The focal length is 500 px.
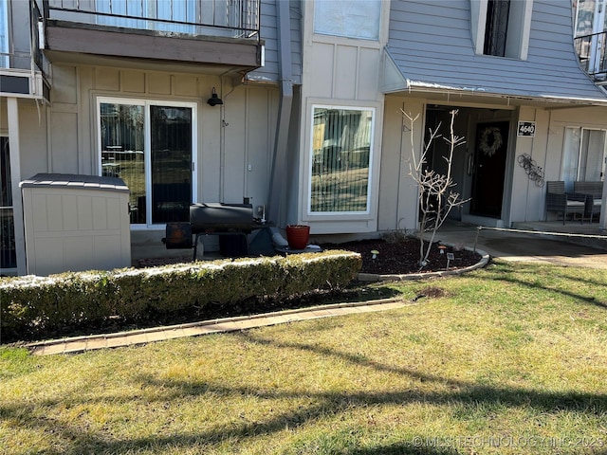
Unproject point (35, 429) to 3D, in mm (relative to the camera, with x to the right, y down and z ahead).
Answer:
(-1585, 1198, 2979)

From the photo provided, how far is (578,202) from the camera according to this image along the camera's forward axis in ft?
34.5

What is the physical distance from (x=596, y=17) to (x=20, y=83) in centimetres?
1140

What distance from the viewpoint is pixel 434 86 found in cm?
789

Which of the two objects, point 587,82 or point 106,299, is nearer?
point 106,299

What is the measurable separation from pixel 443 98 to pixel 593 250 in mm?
3706

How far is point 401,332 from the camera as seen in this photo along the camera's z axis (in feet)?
15.3

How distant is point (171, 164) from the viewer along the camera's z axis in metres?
7.94

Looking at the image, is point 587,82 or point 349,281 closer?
point 349,281

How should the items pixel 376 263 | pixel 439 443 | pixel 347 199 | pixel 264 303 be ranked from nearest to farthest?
1. pixel 439 443
2. pixel 264 303
3. pixel 376 263
4. pixel 347 199

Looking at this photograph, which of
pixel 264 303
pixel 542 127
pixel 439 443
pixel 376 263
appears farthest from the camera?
pixel 542 127

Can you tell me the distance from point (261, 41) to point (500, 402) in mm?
5377

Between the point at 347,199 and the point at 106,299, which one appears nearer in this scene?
the point at 106,299

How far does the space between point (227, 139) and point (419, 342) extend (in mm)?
4983

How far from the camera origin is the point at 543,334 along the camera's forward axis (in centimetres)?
463

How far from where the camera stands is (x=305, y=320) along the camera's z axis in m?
5.05

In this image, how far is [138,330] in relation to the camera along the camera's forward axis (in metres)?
4.75

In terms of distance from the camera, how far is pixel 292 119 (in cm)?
841

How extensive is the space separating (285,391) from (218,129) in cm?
546

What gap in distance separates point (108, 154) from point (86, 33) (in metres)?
1.96

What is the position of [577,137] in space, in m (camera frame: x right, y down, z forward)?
(5.97, -1.95, 10.98)

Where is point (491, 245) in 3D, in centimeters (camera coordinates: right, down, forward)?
(334, 31, 895)

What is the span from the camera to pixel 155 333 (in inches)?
184
